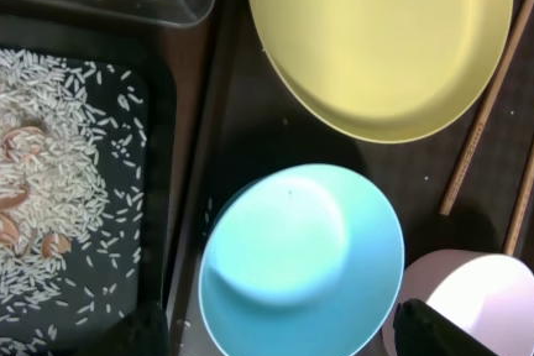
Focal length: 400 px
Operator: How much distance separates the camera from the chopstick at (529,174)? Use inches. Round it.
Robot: 13
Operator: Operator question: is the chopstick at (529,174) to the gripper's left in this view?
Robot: No
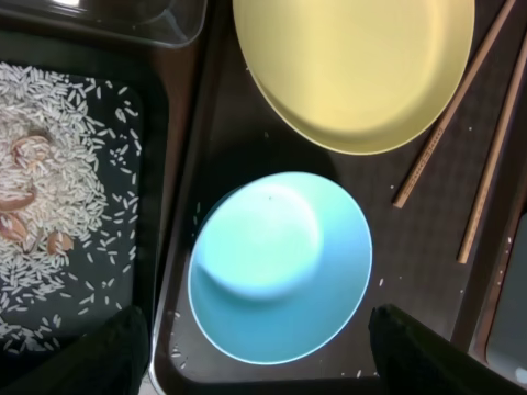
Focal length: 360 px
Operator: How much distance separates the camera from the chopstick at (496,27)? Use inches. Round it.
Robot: 11
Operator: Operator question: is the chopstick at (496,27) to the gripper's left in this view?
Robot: No
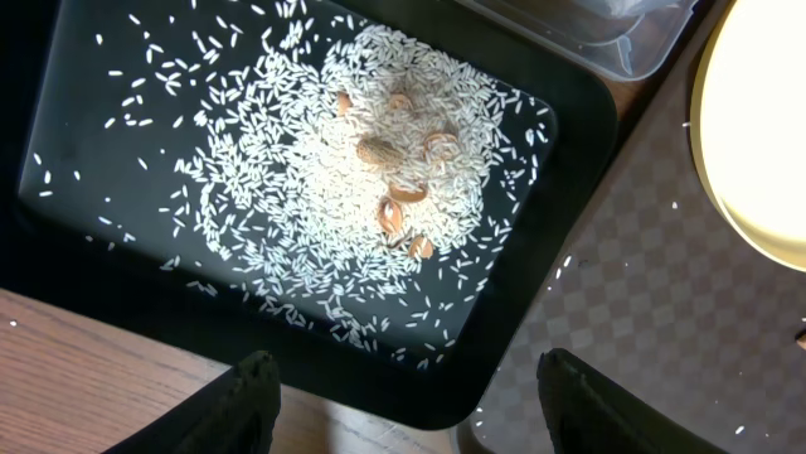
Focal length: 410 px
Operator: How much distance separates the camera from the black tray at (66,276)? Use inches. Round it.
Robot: 8
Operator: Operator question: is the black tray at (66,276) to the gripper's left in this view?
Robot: Yes
